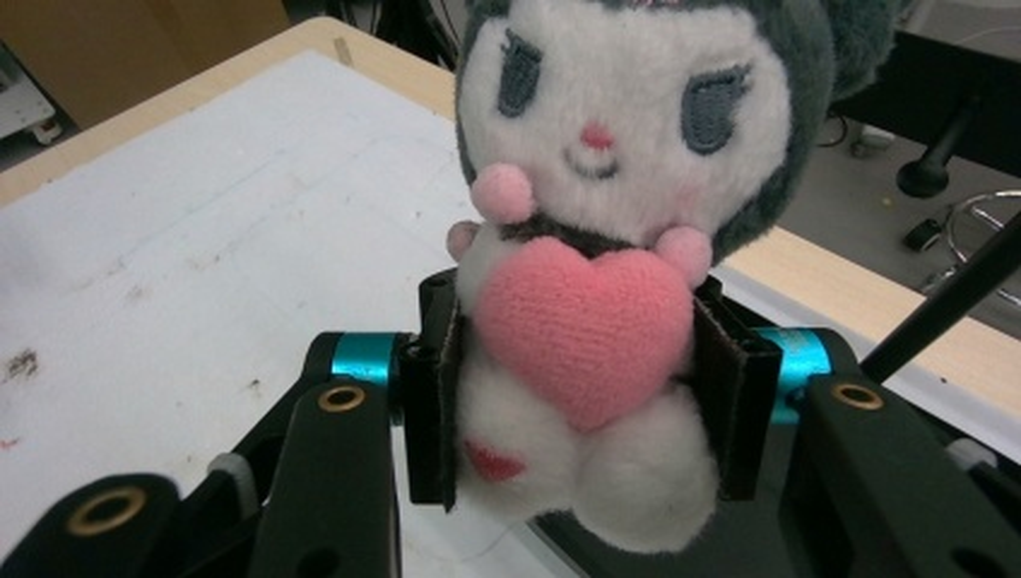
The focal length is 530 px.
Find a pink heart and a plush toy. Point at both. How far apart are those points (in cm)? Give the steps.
Pink heart: at (583, 321), depth: about 7.4 cm
Plush toy: at (644, 104), depth: about 7.2 cm
Offset across the image: about 3.1 cm
Depth offset = 7.4 - 7.2 = 0.2 cm
Straight-line distance = sqrt(offset across the image^2 + depth offset^2) = sqrt(3.1^2 + 0.2^2) = 3.1 cm
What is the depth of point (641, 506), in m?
0.08
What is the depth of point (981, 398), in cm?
27.4
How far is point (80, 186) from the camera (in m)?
0.43
